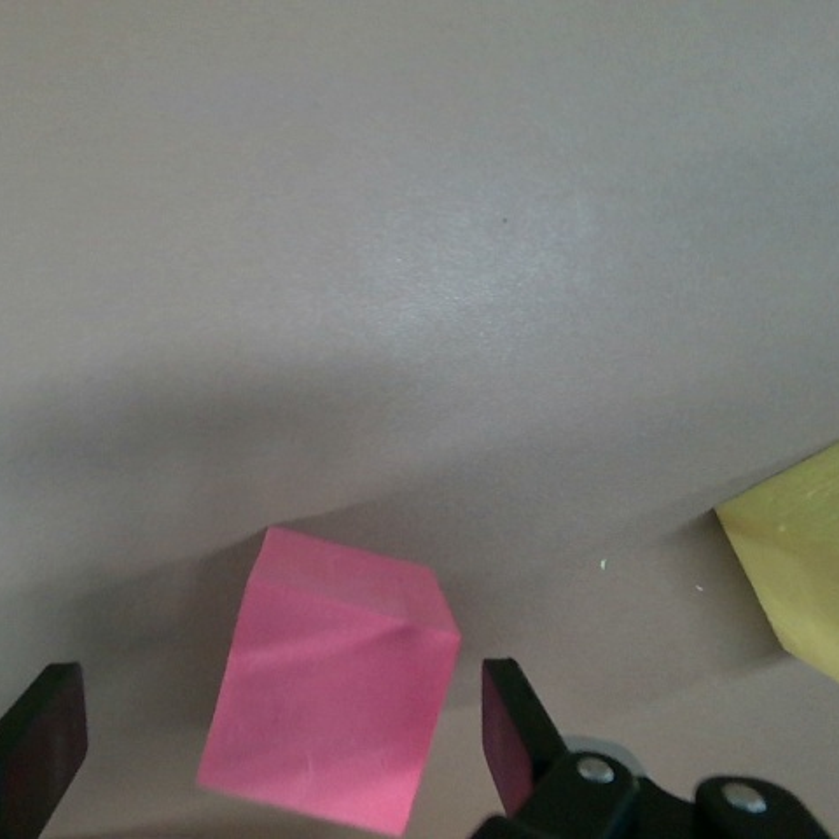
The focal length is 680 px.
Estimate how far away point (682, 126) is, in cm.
22.2
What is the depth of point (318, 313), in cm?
22.8
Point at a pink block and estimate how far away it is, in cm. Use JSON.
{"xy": [346, 642], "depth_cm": 18.3}
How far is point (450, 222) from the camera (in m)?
0.225
